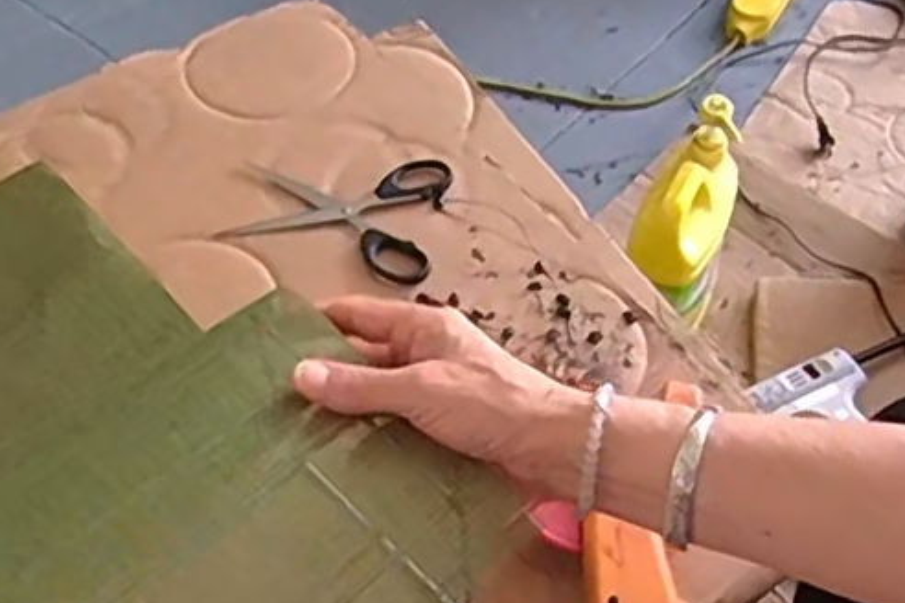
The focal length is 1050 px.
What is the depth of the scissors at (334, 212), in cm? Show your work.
Edge pixels: (219, 232), (419, 285)
True size across the view ≈ 13.6 cm
Size in the image = sqrt((419 - 219)^2 + (285 - 232)^2) = 207 px
Distance = focal length * true size / size in the image = 1050 * 13.6 / 207 = 69.0 cm
